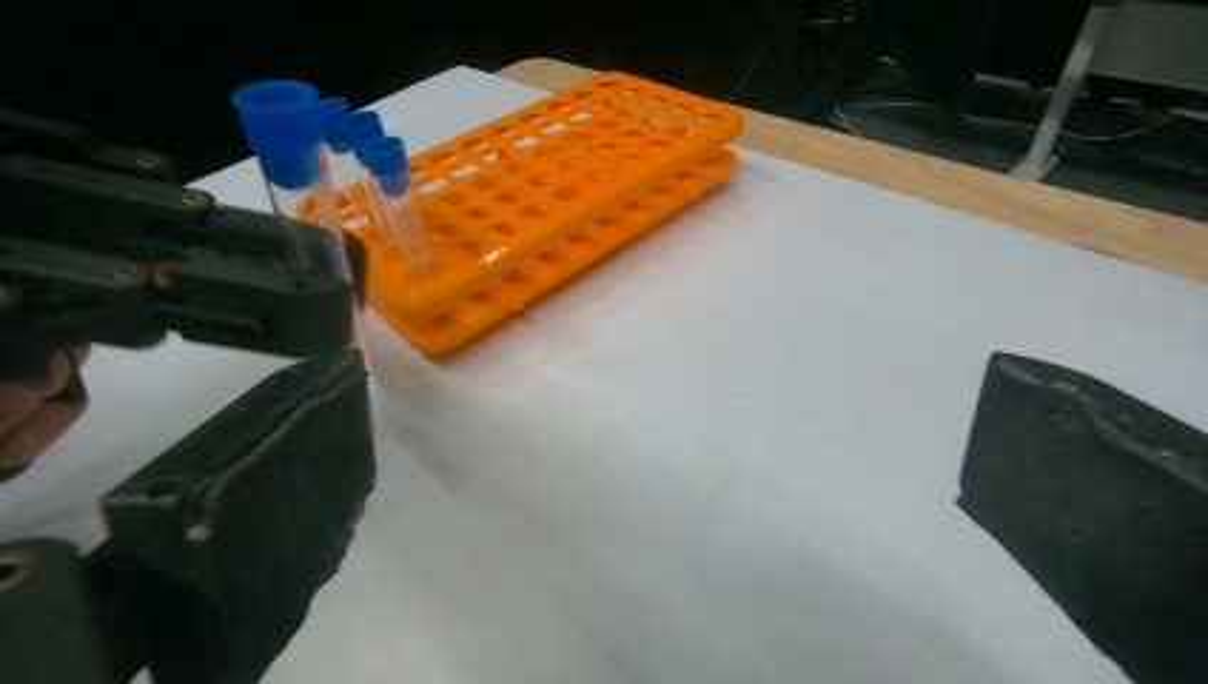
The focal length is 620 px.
What is the true length of the blue cap at pixel x=274, y=104, not its size in pixels? Round it. Answer: Best guess, 1 inch.
What depth would a depth sensor at the camera report for the orange rack? Round it. Answer: It's about 13 inches away.
Does the blue cap at pixel x=274, y=104 surpass 1 inch in width? Answer: no
For this photo, is the blue-capped test tube at pixel x=383, y=152 or the blue cap at pixel x=274, y=104 closer to the camera? Answer: The blue cap is nearer.
